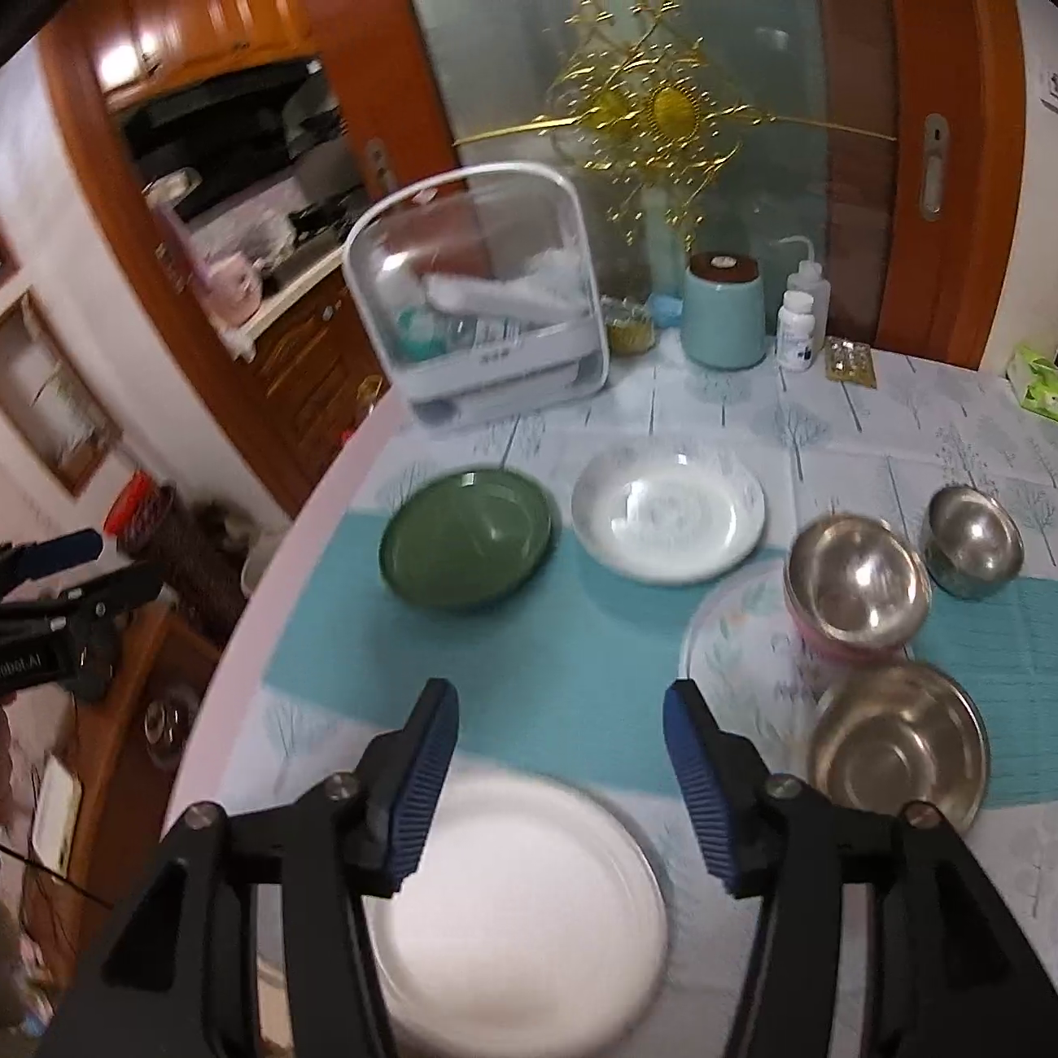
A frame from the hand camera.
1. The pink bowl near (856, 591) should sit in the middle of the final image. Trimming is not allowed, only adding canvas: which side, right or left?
Right.
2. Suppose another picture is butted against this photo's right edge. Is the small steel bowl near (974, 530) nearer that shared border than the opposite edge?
Yes.
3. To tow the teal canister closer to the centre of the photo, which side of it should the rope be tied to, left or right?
Left.
